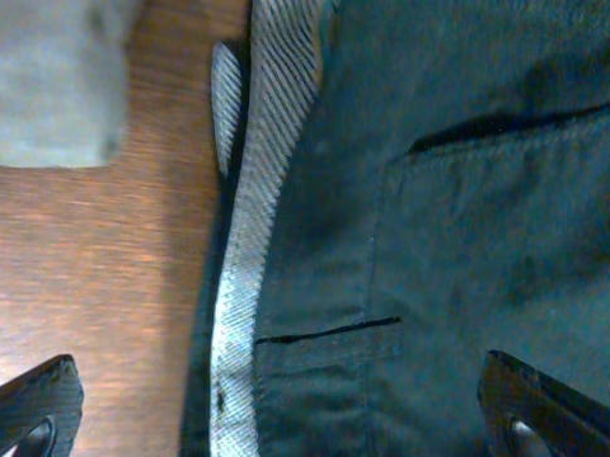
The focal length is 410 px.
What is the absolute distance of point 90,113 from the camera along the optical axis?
0.347 ft

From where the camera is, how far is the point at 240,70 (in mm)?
141

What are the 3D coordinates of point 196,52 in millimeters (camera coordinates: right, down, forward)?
(-38, -61, 140)

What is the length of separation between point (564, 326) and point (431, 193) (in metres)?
0.095

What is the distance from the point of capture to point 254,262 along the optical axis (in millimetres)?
150

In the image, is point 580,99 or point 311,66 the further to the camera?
point 580,99

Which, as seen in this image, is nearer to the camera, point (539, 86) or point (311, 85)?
point (311, 85)

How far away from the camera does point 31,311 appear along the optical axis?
0.449ft

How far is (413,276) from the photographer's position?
17.4 cm

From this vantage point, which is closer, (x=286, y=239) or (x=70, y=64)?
(x=70, y=64)

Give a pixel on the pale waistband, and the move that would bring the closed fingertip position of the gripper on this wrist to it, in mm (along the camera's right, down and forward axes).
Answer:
(262,229), offset (-10, -34, 54)

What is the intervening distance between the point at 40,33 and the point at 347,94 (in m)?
0.097

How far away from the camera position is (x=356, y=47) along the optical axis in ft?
0.488

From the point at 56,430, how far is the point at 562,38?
0.217 m

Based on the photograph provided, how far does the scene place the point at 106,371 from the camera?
5.77 inches

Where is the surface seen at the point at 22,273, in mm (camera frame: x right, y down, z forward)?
(-96, 15, 135)

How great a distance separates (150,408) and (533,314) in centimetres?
16.9

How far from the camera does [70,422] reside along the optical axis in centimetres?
8.8
